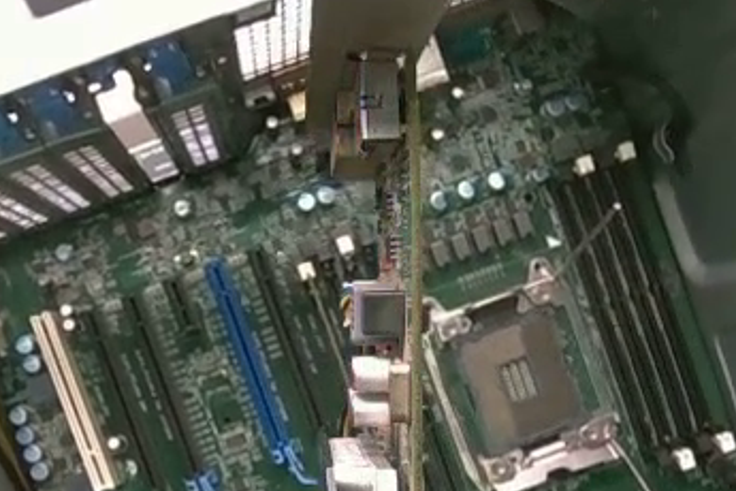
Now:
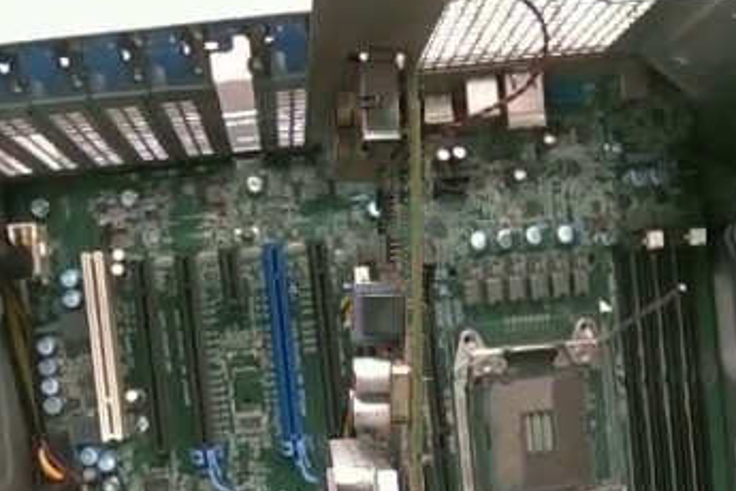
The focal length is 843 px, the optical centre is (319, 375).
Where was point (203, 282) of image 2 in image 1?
[156, 316]
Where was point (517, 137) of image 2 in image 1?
[427, 98]
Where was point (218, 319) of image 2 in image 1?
[179, 348]
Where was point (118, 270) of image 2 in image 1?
[70, 324]
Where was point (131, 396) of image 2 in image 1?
[113, 443]
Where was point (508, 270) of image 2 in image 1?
[449, 230]
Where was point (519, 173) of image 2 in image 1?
[437, 133]
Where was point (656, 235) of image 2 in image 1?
[584, 161]
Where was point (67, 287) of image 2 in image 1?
[24, 353]
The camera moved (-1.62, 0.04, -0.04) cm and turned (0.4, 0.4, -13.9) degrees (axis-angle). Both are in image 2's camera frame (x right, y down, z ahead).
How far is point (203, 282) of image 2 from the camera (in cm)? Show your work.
Match in image 1: (156, 316)
Lens distortion: small
Without the rotation = (156, 316) rotated by (-0.4, -0.4, 13.9) degrees = (168, 284)
Disparity in x = 168 − 203 = -35 px
Pixels from centre = 168 − 319 = -151 px
Depth = (focal length × move right − pixels from centre × move ahead) / disparity = (843 × (-1.62) − (-151) × (-0.04)) / (-35) = (-1365.66 − 6.04) / (-35) = -1371.7 / (-35) = 39.2 cm
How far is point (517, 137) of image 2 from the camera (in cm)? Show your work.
Match in image 1: (427, 98)
Lens distortion: small
Without the rotation = (427, 98) rotated by (-0.4, -0.4, 13.9) degrees = (483, 138)
Disparity in x = 483 − 517 = -34 px
Pixels from centre = 483 − 319 = 164 px
Depth = (focal length × move right − pixels from centre × move ahead) / disparity = (843 × (-1.62) − 164 × (-0.04)) / (-34) = (-1365.66 − (-6.56)) / (-34) = -1359.1 / (-34) = 40.0 cm
